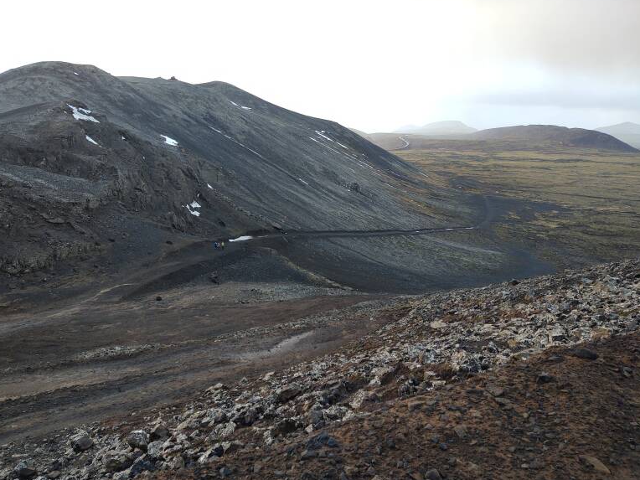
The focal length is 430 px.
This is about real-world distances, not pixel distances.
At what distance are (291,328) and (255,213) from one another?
1183 inches

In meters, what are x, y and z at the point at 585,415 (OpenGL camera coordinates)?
(5.05, -3.32, -8.24)

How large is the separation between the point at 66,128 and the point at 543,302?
43021 millimetres

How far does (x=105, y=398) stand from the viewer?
15985 millimetres

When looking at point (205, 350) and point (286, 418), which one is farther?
point (205, 350)

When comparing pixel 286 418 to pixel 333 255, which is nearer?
pixel 286 418

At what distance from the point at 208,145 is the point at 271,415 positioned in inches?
2362

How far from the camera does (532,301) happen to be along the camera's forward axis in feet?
52.0

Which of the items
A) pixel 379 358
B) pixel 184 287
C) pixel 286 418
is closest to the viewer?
pixel 286 418

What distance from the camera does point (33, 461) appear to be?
1149cm

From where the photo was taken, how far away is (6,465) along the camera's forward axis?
37.7 feet

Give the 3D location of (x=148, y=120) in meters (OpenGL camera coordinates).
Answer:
(-25.09, 17.54, -62.65)

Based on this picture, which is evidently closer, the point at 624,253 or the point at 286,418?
the point at 286,418

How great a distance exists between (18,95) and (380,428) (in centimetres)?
6299

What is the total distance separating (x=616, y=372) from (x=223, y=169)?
55.9 m

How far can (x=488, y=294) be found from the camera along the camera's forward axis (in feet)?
64.5

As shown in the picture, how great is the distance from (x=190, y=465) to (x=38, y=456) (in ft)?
20.4

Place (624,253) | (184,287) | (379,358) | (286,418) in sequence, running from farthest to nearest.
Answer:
(624,253), (184,287), (379,358), (286,418)

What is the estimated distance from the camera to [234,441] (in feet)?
31.6

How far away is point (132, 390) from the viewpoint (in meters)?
16.6

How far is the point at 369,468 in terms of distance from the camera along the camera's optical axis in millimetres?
7342

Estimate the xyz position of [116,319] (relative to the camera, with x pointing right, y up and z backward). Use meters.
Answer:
(-12.10, -4.74, -25.50)

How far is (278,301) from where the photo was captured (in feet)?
103
